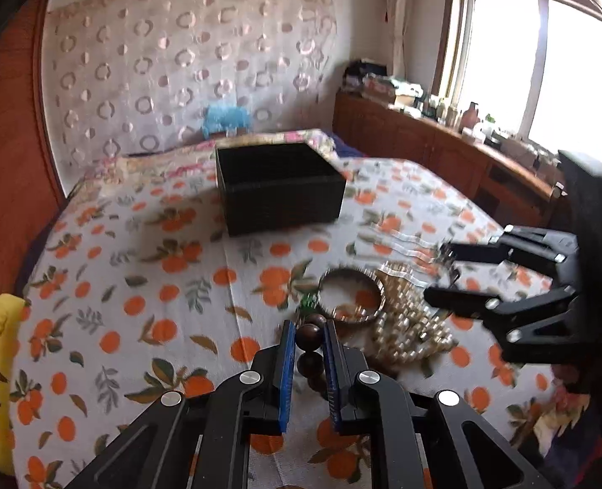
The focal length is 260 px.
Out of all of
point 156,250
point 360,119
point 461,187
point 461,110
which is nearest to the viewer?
point 156,250

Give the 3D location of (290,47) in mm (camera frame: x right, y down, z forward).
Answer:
(-100, -1578, 1604)

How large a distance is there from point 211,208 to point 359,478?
30.7 centimetres

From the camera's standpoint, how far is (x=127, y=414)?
115 mm

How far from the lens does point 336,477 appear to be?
10.3cm

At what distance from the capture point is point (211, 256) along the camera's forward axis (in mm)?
238

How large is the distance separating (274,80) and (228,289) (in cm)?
207.9

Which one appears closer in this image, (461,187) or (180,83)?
(461,187)

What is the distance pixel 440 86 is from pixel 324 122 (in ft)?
3.55

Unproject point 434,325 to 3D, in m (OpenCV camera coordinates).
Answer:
(0.112, 0.067, 0.188)

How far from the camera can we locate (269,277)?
0.735ft

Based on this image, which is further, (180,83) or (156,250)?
(180,83)

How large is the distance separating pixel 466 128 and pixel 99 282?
5.343 ft

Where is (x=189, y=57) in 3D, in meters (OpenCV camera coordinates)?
(-0.821, -1.393, 1.388)

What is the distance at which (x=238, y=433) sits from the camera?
5.1 centimetres

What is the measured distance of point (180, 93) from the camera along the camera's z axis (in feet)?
5.08

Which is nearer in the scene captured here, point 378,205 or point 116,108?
point 378,205

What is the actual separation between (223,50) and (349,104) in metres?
1.12

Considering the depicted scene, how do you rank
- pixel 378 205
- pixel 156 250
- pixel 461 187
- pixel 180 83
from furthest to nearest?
1. pixel 180 83
2. pixel 461 187
3. pixel 378 205
4. pixel 156 250

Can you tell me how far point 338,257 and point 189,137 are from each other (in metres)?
2.01

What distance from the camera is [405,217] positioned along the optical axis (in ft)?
1.06

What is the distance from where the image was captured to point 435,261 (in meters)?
0.26

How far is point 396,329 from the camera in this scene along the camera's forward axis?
0.18 m
